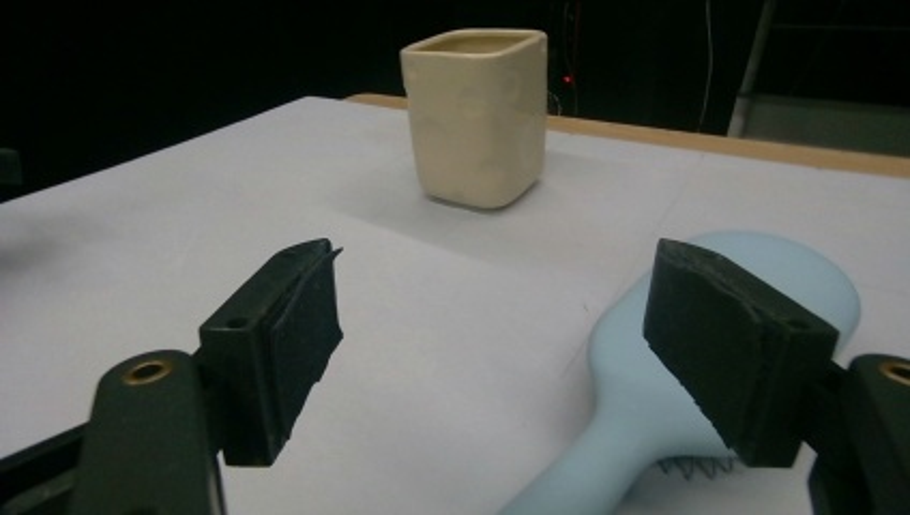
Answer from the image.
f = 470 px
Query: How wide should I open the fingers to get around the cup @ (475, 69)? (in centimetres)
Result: 9.5 centimetres
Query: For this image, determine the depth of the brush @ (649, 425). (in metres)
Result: 0.147 metres
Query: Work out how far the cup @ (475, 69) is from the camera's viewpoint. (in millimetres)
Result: 274 millimetres
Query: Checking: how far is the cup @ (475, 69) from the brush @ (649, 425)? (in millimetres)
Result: 213 millimetres
